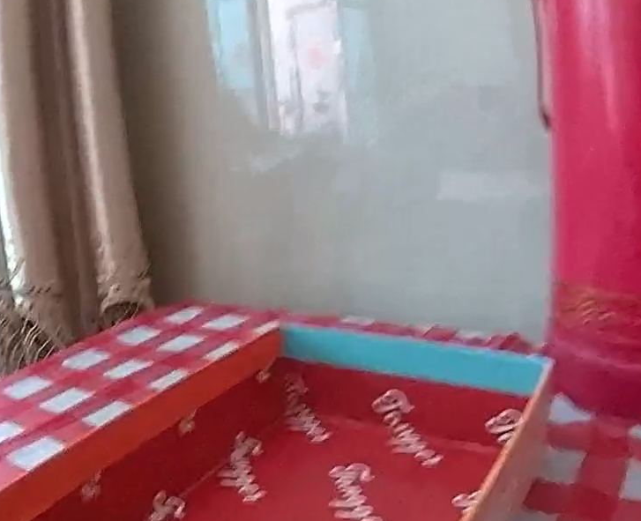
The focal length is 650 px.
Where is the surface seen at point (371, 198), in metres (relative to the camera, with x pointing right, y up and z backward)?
(0.045, 0.056, -0.586)

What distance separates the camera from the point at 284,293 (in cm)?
65.7

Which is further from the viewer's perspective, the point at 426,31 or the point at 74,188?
the point at 74,188

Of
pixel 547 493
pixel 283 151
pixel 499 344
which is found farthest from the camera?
pixel 283 151

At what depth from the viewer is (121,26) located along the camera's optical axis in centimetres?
70.4

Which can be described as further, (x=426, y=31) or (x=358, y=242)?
(x=358, y=242)

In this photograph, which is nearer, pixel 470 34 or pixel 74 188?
pixel 470 34

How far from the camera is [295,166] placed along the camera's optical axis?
0.621 meters

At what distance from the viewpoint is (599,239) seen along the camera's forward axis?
351mm

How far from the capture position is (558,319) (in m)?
0.396

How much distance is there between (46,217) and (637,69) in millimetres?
566

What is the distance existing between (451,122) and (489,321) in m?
0.171

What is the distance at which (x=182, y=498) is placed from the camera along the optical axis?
0.995 ft

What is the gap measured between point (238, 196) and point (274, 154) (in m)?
0.063

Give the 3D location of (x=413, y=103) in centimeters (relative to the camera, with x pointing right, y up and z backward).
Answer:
(7.9, 13.6, -54.8)

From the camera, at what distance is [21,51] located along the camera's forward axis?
0.611 metres

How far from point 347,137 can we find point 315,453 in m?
0.328

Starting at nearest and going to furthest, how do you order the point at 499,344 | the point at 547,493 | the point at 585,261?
1. the point at 547,493
2. the point at 585,261
3. the point at 499,344

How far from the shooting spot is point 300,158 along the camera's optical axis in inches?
24.32

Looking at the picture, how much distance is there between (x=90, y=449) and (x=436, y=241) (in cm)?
37.3

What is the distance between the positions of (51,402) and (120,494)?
194 millimetres

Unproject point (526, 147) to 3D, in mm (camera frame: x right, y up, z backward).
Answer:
(163, 94, -503)

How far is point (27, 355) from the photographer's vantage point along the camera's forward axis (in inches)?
25.87
